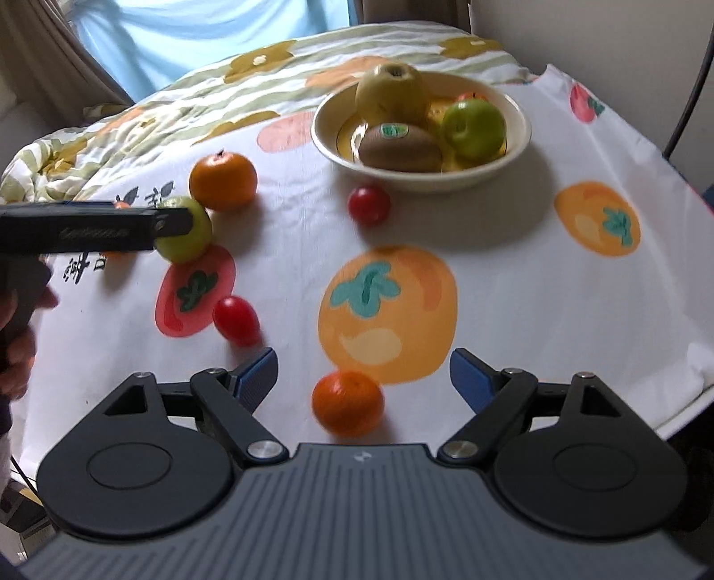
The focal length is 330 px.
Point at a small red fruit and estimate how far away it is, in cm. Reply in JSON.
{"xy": [368, 204], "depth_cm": 23.2}
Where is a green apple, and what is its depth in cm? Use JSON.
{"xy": [472, 126], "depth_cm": 23.4}
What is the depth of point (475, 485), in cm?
4.6
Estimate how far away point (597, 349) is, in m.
0.17
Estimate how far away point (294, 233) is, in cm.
25.5
